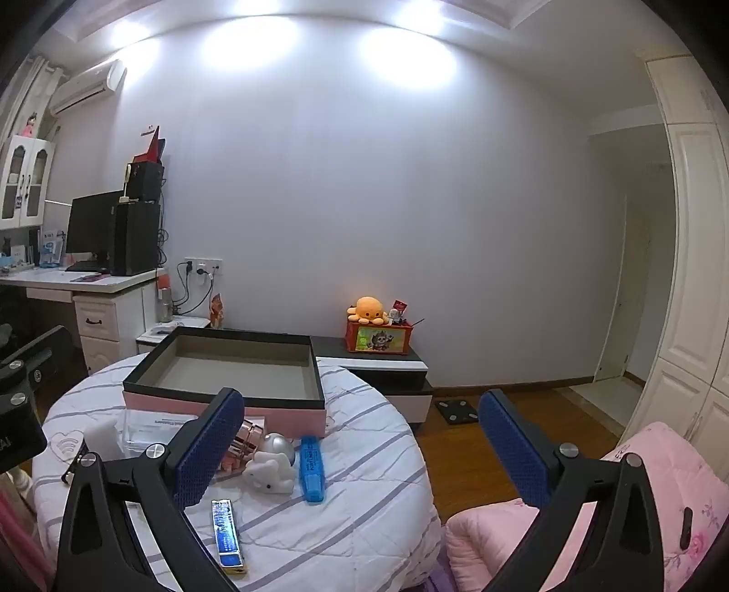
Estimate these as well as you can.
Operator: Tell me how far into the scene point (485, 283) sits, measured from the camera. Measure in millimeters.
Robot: 1722 mm
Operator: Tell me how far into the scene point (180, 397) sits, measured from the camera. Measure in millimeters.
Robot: 292 mm
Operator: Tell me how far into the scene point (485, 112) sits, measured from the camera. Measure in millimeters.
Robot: 1416 mm
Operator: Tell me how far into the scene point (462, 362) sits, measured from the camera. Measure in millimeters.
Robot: 1835 mm
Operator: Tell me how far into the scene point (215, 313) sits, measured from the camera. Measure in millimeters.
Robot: 1315 mm
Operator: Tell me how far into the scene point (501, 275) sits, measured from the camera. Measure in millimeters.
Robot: 1729 mm
